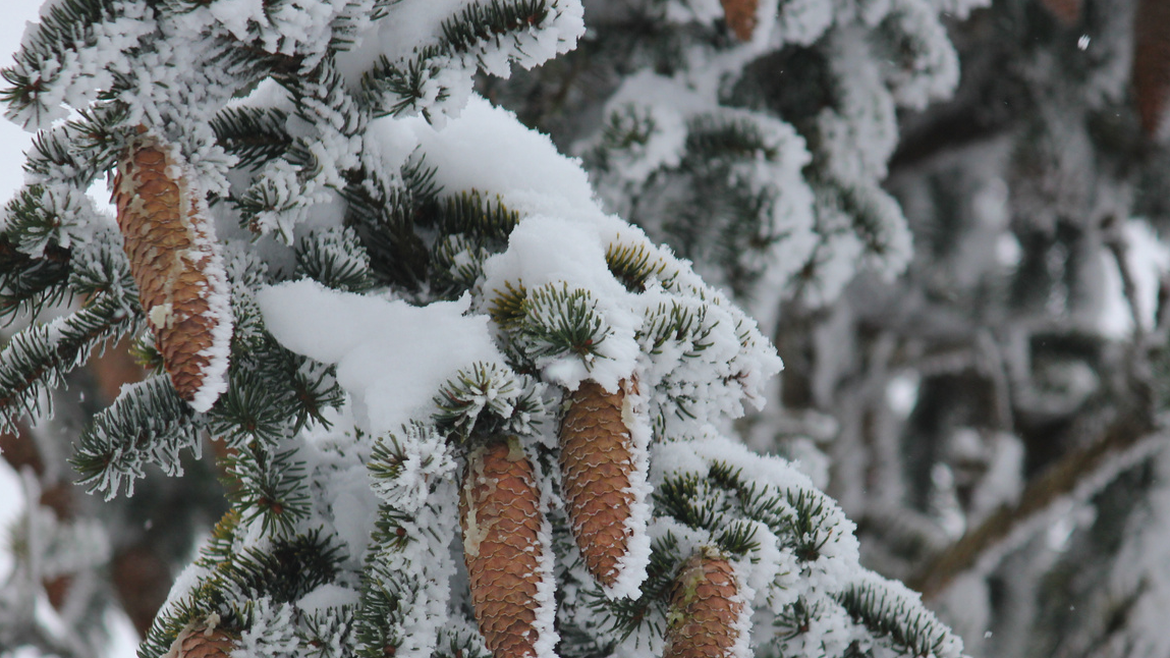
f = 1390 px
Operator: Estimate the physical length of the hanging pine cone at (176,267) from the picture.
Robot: The overall length of the hanging pine cone at (176,267) works out to 12.5 cm.
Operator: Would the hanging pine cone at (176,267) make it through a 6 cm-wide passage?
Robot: yes
